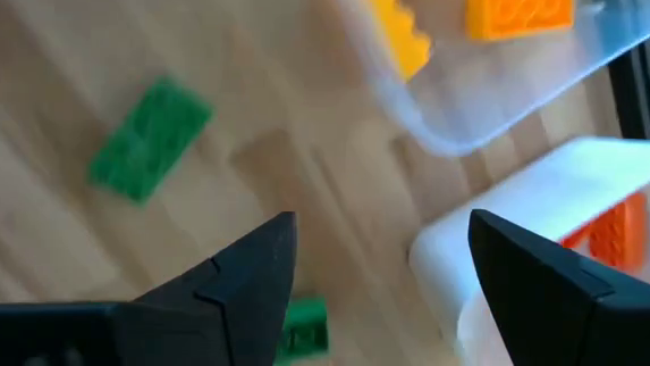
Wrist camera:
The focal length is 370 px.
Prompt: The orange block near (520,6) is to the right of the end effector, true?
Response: yes

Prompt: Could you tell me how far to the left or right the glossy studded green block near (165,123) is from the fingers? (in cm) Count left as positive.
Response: +10.5

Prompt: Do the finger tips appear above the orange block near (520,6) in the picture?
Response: no

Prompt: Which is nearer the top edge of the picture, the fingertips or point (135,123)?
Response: point (135,123)

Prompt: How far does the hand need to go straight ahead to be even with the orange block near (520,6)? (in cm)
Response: 14.4

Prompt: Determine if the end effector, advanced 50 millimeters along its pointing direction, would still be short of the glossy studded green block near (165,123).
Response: yes

